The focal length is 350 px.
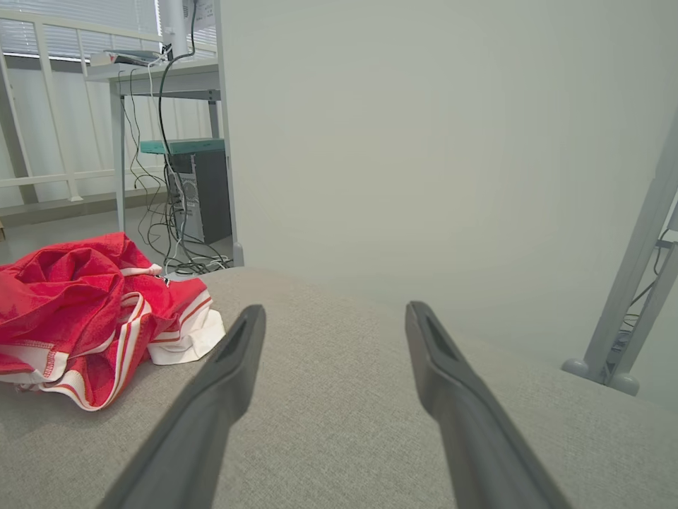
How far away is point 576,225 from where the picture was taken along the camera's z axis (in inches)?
21.97

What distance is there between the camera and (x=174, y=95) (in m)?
1.298

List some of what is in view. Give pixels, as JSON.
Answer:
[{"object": "window", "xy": [58, 39]}]

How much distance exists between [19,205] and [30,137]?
0.335 metres

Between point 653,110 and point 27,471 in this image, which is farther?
point 653,110

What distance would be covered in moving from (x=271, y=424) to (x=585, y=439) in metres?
0.247

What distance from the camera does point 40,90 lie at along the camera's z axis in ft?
5.322

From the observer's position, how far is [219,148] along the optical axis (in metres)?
1.613

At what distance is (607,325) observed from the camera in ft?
1.856

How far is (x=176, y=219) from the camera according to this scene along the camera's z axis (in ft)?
5.265

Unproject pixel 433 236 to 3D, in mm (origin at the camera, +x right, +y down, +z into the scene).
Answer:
(188, -35, 705)

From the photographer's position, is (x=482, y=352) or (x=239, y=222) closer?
(x=482, y=352)

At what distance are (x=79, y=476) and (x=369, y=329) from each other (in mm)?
295

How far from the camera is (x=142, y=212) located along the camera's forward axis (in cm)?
203.2

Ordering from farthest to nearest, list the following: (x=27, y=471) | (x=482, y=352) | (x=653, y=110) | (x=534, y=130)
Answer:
(x=534, y=130)
(x=653, y=110)
(x=482, y=352)
(x=27, y=471)

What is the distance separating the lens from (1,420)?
26.4 centimetres

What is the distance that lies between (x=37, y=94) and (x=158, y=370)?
200.0 centimetres

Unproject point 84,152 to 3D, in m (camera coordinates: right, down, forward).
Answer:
(-1.354, -0.543, 1.836)
